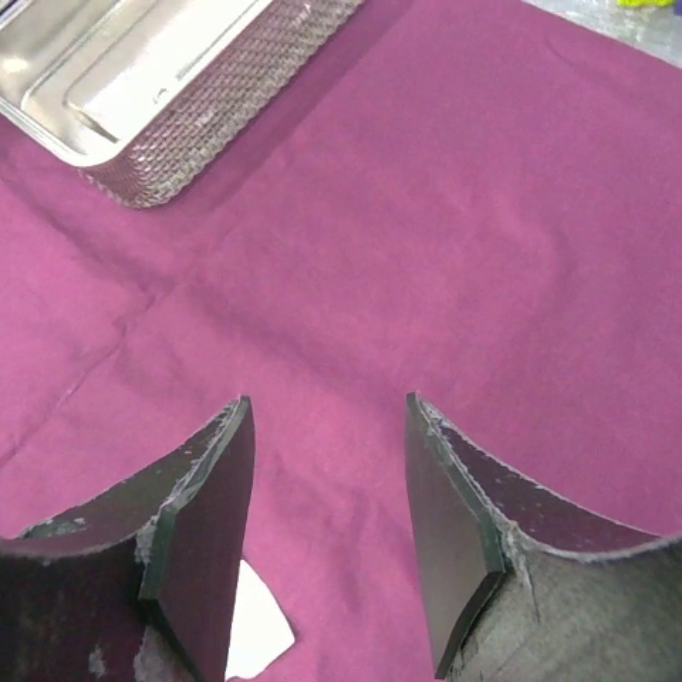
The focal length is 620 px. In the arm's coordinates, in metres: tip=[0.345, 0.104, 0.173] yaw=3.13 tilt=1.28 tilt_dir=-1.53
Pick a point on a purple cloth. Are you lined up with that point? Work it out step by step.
Purple cloth: pixel (551, 247)
Where the gripper would land, going straight down: (383, 501)
Error right in the image ≈ 0.094 m
Error up in the image ≈ 0.129 m
Image right, in the arm's axes = (cos(yaw), sin(yaw)) = (cos(3.13), sin(3.13)) = (-1.000, 0.012)
Image up, in the arm's axes = (-sin(yaw), cos(yaw)) = (-0.012, -1.000)
Move = error right × image right + error up × image up = 0.094 × (-1.000, 0.012) + 0.129 × (-0.012, -1.000) = (-0.096, -0.128) m
New position = tip + move = (0.345, 0.104) + (-0.096, -0.128) = (0.249, -0.024) m
Distance to move = √((-0.096)² + (-0.128)²) = 0.160 m
Lined up (within 0.02 m)? 0.160 ≥ 0.02, so no
